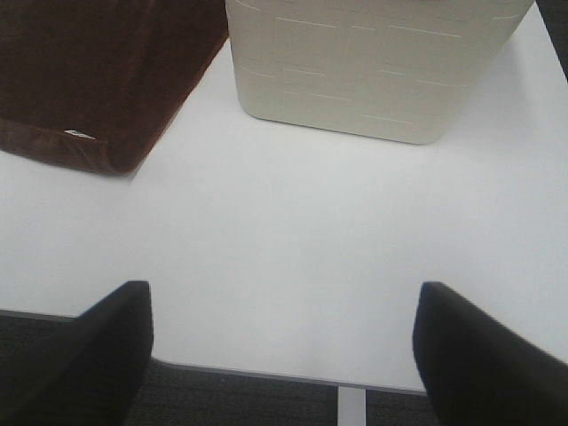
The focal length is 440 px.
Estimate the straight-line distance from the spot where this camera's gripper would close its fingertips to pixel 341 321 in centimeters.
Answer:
21.6

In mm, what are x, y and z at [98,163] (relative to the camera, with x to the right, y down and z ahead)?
(-157, -29, 380)

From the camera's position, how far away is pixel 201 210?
369 mm

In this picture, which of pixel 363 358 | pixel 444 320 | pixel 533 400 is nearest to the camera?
pixel 533 400

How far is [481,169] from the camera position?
16.03 inches

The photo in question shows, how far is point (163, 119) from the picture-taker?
1.386 feet

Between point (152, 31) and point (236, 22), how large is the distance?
19.5cm

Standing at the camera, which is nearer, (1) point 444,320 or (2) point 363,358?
(1) point 444,320

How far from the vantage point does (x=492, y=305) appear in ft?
1.106

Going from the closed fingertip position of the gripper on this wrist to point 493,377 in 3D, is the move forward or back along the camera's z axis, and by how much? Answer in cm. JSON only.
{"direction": "back", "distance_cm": 3.9}

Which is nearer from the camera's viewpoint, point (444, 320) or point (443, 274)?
point (444, 320)

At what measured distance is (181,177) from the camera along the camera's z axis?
1.265 ft

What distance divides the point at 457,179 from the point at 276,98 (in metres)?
0.178

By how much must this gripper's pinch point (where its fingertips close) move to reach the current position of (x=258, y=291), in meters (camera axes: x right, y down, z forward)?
(-0.019, 0.039, 0.214)

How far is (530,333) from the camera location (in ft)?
1.071

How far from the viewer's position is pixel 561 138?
1.410 ft

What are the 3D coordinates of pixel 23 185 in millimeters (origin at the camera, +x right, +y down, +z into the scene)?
(-221, -10, 380)

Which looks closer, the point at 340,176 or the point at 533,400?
the point at 533,400

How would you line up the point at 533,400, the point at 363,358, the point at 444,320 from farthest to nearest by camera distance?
the point at 363,358
the point at 444,320
the point at 533,400

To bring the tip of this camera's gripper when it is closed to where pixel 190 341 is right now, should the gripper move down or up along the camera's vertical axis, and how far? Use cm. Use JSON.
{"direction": "down", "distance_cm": 6.9}

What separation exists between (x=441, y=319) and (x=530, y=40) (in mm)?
517

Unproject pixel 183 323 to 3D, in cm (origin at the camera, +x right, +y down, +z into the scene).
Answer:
(-7.2, 9.0, 31.9)

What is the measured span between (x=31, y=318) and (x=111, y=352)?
0.914 ft

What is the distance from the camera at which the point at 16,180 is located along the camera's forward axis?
38.3cm

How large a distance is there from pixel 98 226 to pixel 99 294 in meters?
0.058

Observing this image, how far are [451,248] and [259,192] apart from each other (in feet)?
0.540

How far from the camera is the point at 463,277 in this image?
1.143ft
